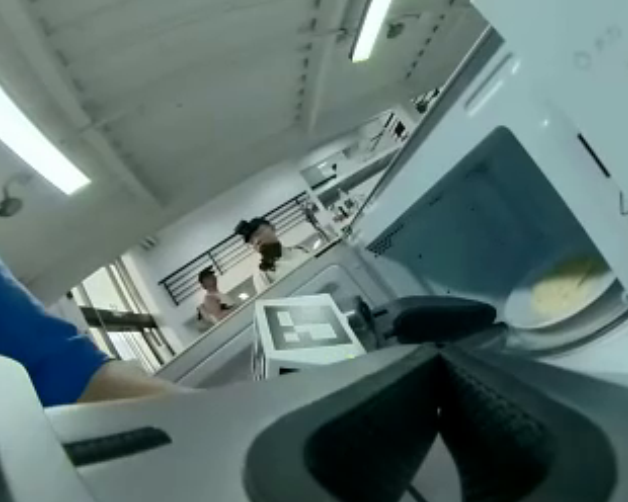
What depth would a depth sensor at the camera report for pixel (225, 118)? approximately 2.79 meters
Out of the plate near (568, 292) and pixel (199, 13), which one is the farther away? pixel (199, 13)
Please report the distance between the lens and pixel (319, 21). approximately 2.09 meters
